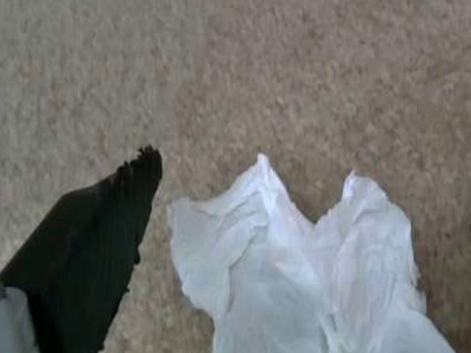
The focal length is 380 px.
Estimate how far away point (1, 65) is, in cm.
20.2
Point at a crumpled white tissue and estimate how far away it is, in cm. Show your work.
Pixel: (315, 299)
Endpoints: (214, 331), (418, 269)
Span in pixels = sqrt((418 - 214)^2 + (331 - 269)^2) = 213 px
Real span: about 6.7 cm
Distance from the camera = focal length * real span / span in pixels = 380 * 6.7 / 213 = 12.0 cm
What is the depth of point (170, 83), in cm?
16.5
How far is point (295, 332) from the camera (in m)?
0.120
